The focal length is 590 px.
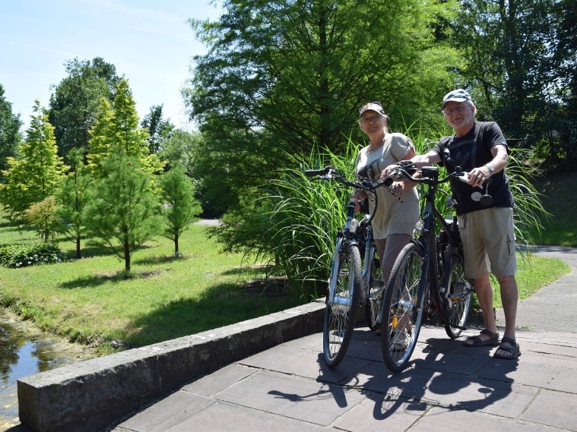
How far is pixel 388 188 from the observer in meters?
3.98

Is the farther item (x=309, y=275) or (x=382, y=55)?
(x=382, y=55)

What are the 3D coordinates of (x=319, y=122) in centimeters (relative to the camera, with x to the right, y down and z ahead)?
(55, -166, 1043)

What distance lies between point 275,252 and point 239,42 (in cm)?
542

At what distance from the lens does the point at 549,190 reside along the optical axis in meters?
23.5

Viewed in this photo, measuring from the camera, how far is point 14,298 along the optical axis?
12.0 m

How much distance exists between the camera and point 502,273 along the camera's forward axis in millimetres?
4171

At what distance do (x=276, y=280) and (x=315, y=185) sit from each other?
10.7 ft

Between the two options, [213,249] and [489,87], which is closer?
[213,249]

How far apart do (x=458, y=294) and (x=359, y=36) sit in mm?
7161

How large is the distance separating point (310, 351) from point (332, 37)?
818cm

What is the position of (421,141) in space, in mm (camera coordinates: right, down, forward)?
(1575, -882, 6948)

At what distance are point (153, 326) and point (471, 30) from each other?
23.7m

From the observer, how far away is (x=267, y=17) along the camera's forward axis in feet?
36.3

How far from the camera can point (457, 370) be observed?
12.3 feet

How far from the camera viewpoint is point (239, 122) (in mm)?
11542

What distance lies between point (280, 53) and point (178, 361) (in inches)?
341

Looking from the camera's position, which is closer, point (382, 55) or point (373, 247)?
point (373, 247)

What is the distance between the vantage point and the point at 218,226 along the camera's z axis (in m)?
11.8

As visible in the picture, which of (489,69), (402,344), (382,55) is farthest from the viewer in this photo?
(489,69)

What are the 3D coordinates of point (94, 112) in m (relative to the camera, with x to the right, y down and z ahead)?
(-19.53, -10.42, 59.25)

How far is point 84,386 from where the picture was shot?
3.10 metres

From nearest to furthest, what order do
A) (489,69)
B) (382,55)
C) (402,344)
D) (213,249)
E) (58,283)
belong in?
(402,344) → (382,55) → (58,283) → (213,249) → (489,69)
